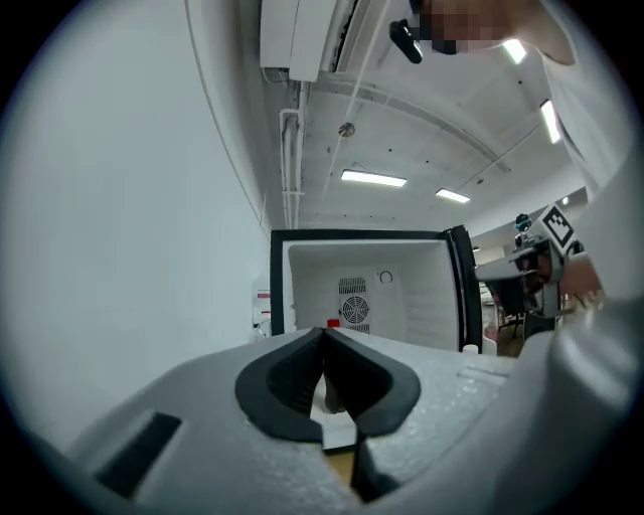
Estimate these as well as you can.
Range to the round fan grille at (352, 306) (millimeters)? About 464 mm from the camera.
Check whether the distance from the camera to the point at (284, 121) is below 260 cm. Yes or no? Yes
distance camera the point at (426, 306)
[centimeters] About 36 cm.
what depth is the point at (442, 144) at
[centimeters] Roughly 211 cm from the viewpoint.
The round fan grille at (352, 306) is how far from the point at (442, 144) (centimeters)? Estimated: 367 cm.
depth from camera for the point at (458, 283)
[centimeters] The depth is 28 cm.
